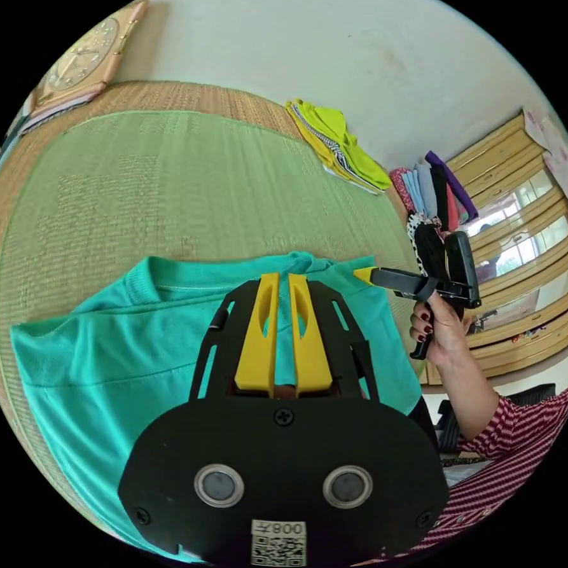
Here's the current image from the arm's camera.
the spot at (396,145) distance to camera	69.7 centimetres
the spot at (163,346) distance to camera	13.5 centimetres
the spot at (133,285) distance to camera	13.0 centimetres
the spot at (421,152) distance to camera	74.3 centimetres
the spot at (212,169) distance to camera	23.4 centimetres
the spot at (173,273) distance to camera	16.4 centimetres
